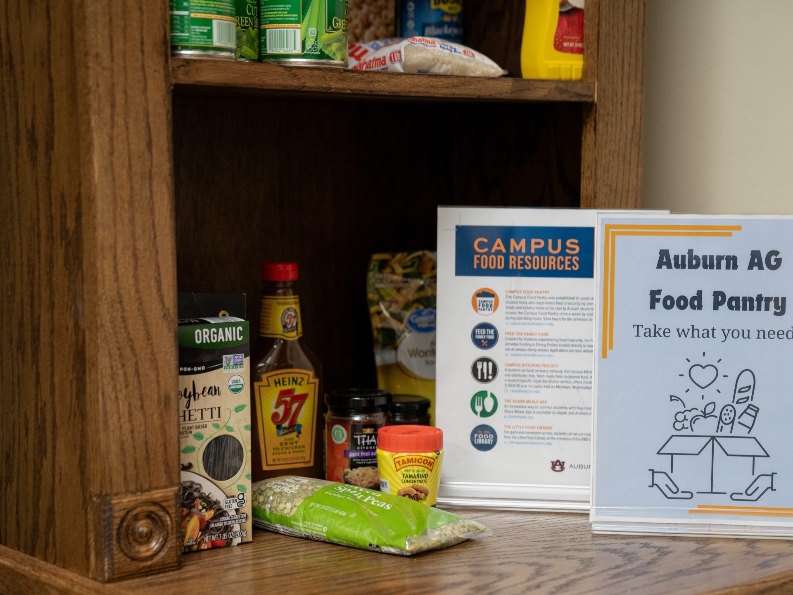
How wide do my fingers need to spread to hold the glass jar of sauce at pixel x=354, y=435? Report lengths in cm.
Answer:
~4.9 cm
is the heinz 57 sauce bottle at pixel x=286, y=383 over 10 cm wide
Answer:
No
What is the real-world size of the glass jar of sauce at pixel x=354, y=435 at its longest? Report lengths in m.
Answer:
~0.089 m
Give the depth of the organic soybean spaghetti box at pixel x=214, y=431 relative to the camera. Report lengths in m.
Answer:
~1.129 m
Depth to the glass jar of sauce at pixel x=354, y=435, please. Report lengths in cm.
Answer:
~126.6 cm
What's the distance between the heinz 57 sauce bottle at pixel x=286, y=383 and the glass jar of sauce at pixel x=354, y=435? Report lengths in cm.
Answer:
~8.1 cm
